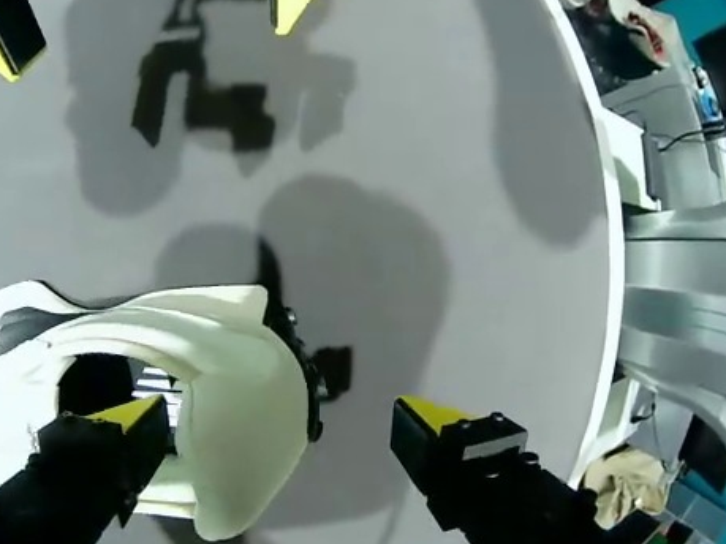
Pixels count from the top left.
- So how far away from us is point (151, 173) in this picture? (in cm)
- Somewhere near 16.0 cm.
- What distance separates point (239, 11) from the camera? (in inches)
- Looks like 6.5 in.
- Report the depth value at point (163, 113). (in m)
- About 0.159 m.
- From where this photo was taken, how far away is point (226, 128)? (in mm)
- It's 170 mm away.
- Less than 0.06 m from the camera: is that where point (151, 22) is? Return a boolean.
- False
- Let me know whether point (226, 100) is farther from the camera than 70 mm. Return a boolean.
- True
